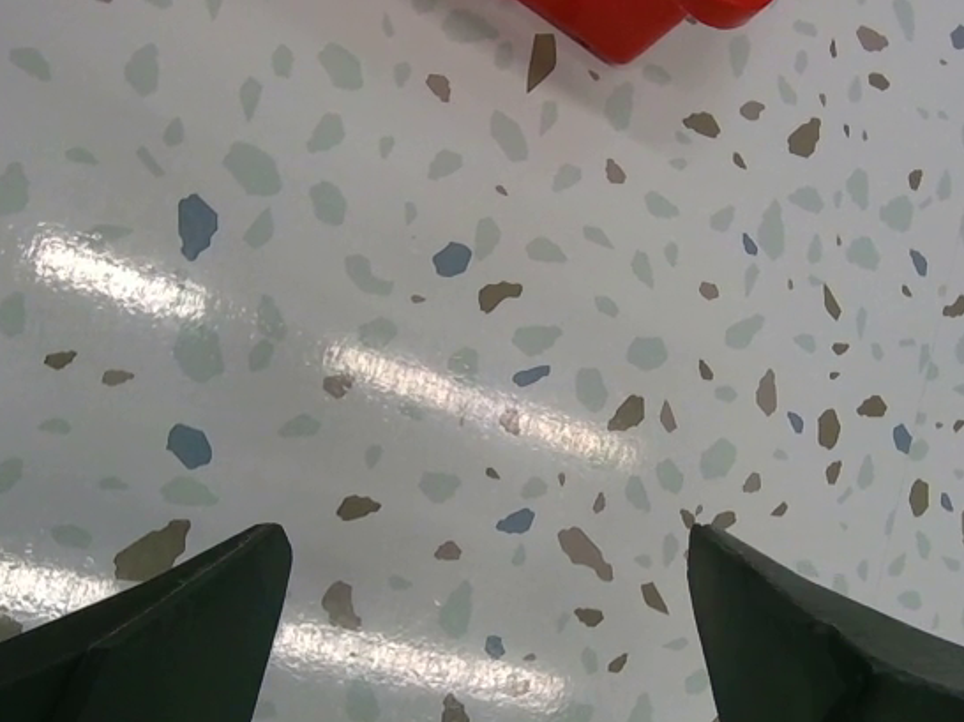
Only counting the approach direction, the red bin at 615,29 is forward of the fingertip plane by 205 millimetres.
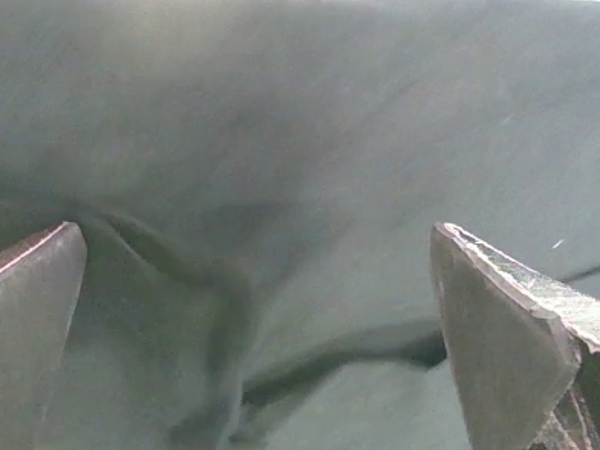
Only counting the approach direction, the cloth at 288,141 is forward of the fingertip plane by 42 millimetres.
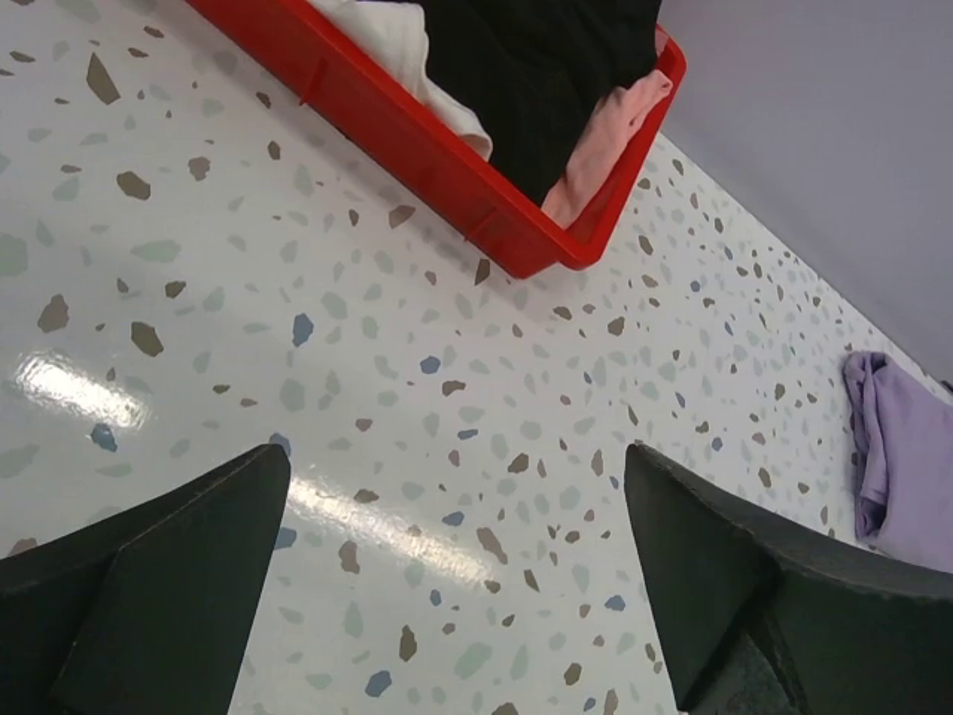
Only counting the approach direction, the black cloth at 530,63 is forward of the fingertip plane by 336 millimetres.
